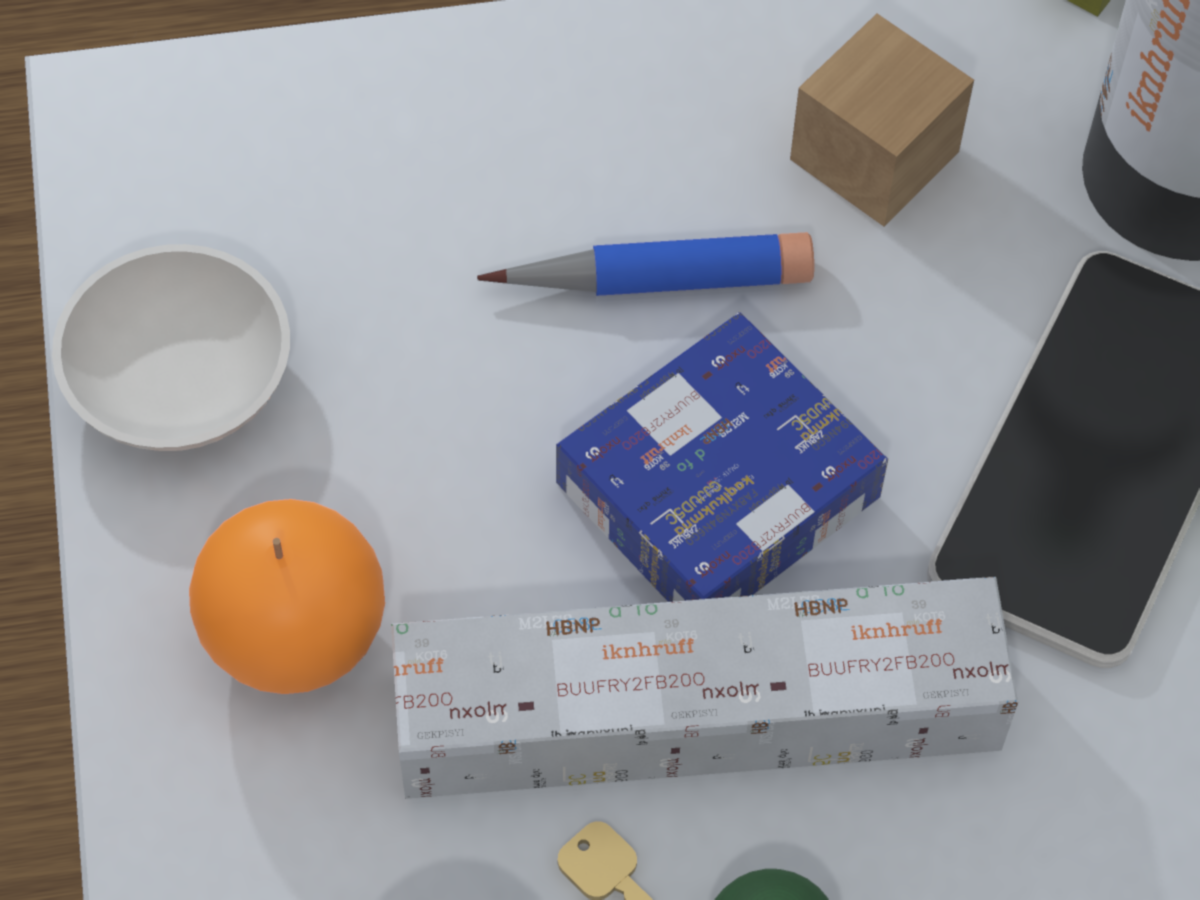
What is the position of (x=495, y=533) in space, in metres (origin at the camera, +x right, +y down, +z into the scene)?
(-0.036, 0.029, 0.955)

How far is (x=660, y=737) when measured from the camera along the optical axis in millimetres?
882

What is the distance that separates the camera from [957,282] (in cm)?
100.6

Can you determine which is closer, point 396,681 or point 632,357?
point 396,681

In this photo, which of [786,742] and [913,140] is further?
[913,140]

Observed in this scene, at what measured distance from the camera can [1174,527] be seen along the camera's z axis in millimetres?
949

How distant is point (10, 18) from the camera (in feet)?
6.674

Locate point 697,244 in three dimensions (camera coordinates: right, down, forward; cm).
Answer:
(3.5, -7.3, 99.2)

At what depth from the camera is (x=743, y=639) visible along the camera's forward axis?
0.892m

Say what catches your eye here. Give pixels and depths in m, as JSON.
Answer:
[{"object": "box", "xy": [720, 468], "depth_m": 0.935}]

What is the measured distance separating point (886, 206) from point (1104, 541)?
14.9 centimetres

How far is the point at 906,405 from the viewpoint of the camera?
0.981 meters

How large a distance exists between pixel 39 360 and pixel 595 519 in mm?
1019

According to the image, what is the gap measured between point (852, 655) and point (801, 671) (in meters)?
0.017

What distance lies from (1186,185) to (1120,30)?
60 millimetres

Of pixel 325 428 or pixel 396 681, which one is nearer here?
pixel 396 681

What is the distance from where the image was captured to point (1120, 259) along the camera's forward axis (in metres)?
1.002

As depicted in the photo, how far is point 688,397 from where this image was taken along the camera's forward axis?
3.111 ft
